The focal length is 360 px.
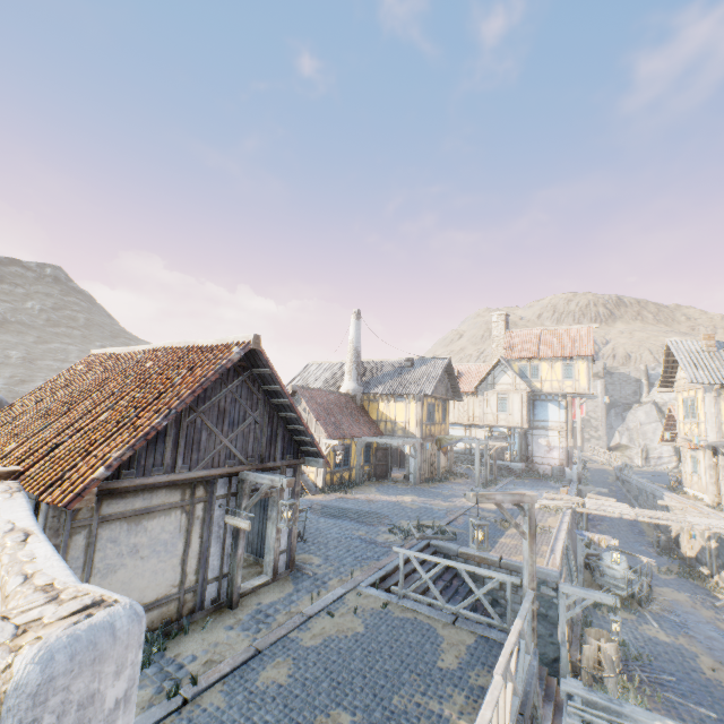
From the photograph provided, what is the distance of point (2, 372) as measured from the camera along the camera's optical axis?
5231cm

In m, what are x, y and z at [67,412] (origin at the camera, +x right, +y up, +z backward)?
(-6.62, -1.13, -8.13)

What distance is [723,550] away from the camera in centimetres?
1811

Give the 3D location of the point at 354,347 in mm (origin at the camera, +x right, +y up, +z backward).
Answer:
(-545, 1049, -26844)

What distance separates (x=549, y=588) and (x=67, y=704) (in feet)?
42.0

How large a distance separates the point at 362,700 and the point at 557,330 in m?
32.6

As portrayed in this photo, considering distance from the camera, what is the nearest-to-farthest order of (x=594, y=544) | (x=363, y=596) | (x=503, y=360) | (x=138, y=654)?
(x=138, y=654)
(x=363, y=596)
(x=594, y=544)
(x=503, y=360)

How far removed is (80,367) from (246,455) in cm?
669

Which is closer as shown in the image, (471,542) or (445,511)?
(471,542)

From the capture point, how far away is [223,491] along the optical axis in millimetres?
8250

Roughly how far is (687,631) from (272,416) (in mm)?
18239

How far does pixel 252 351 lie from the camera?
8.23 meters

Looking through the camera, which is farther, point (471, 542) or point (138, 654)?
point (471, 542)

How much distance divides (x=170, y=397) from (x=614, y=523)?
109 feet

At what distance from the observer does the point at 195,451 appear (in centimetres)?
741

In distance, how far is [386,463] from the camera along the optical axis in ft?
81.6

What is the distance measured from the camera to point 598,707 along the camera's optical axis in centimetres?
623

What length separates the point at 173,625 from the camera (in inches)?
281

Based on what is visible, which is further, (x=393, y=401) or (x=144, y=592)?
(x=393, y=401)

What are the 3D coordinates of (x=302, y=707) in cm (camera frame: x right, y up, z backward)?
(-90, -526, -551)

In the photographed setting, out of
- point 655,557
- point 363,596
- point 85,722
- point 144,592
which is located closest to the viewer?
point 85,722

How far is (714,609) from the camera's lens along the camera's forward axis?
1605 cm

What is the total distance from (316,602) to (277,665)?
211 cm
